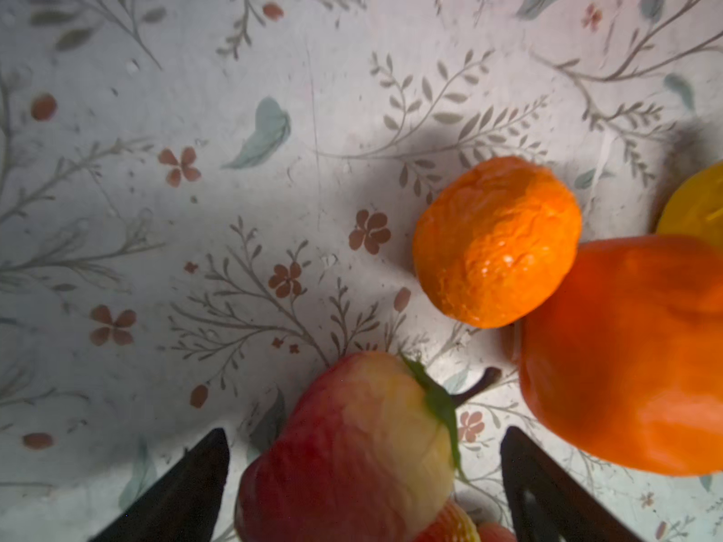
Of the surface at (584, 182) and the surface at (284, 468), which lies nearer to the camera? Answer in a sentence.
=> The surface at (284, 468) is closer to the camera.
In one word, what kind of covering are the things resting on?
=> Tablecloth
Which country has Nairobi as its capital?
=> Kenya
how far away is the surface at (284, 468) from the red strawberry at pixel (351, 445)
Tell me briefly.
=> Around 2.0 cm, point to point.
For this image, determine the depth of the surface at (352, 88). Answer in a sentence.
=> That's 11.1 cm.
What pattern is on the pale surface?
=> It has a printed pattern of leafy sprigs, small reddish-brown flowers and blue-green leaf-like shapes.
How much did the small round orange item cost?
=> I can't tell its price from the photo.
Next: the surface at (520, 474) or the surface at (420, 70), which is closer to the camera? Tell me briefly.
=> The surface at (520, 474), I think.
